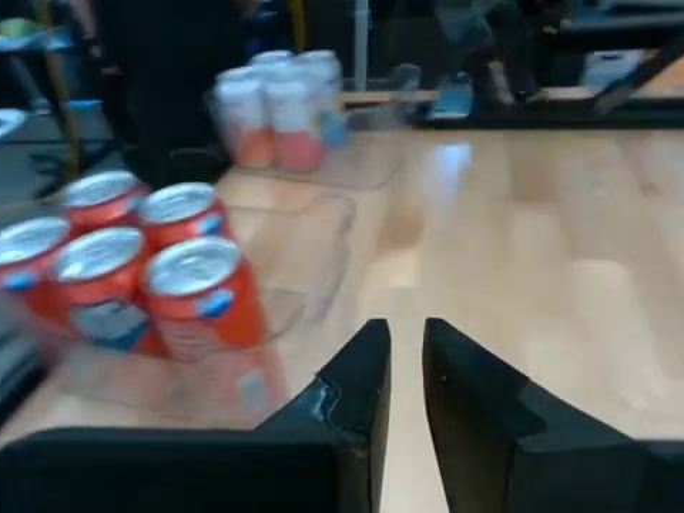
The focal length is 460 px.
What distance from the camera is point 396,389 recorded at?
1.114ft

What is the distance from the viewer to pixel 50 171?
283.2 cm

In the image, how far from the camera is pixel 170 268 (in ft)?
0.896

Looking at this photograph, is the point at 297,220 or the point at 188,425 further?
the point at 297,220

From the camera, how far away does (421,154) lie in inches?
24.80

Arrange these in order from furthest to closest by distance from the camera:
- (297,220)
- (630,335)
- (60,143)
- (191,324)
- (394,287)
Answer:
(60,143)
(297,220)
(394,287)
(630,335)
(191,324)

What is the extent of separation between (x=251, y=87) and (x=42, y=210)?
2.426 m

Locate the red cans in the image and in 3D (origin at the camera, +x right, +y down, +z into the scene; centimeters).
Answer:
(138, 278), at (-12.7, 1.4, 28.9)

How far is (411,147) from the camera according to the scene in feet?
2.129

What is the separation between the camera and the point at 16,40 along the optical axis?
102.76 inches

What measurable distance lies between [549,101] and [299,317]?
544 millimetres

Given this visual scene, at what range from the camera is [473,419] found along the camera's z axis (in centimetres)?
6.6

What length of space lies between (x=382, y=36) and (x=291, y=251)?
0.741 metres

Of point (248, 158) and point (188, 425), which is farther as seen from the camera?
point (248, 158)

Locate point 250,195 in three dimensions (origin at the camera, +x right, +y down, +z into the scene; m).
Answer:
(-0.117, -0.077, 0.590)

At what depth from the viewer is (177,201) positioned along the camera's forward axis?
0.339 m

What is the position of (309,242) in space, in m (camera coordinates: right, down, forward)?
(-0.034, -0.014, 0.496)

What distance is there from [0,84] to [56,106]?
463 mm
